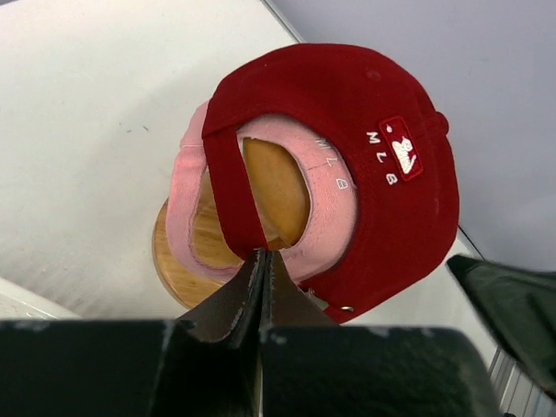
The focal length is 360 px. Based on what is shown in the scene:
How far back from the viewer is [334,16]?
52.0 centimetres

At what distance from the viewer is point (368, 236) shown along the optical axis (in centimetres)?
16.5

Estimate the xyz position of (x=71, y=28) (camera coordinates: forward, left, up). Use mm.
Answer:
(371, 212, 185)

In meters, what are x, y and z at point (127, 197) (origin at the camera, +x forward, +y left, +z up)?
(0.348, 0.145, 0.010)

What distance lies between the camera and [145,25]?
409 millimetres

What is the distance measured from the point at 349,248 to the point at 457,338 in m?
0.14

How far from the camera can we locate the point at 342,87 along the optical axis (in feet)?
0.55

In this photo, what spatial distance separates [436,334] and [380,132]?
0.14 meters

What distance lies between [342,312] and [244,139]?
0.10 metres

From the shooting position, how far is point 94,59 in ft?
1.22

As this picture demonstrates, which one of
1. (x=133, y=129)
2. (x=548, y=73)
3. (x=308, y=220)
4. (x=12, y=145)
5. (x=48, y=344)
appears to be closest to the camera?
(x=48, y=344)

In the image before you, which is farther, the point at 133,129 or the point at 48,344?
the point at 133,129

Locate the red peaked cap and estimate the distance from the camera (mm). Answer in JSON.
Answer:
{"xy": [357, 109], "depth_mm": 166}

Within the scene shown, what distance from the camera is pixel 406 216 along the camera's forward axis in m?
0.17

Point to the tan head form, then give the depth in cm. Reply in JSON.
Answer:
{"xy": [278, 187], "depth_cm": 16.7}

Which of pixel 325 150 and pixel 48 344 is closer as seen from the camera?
pixel 48 344

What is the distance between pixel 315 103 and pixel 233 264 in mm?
87

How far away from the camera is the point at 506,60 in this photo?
424 mm

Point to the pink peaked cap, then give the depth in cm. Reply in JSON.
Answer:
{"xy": [338, 210], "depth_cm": 16.3}

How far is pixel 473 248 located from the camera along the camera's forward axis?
58.2 centimetres
